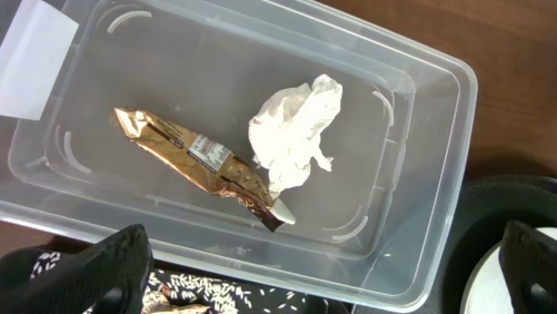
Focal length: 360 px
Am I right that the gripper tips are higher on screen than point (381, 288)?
yes
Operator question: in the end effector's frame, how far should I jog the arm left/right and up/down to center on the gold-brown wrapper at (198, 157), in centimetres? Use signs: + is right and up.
[-10.7, -9.1]
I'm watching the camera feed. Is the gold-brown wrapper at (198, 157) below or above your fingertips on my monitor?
above
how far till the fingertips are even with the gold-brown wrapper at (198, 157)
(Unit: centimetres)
18.1
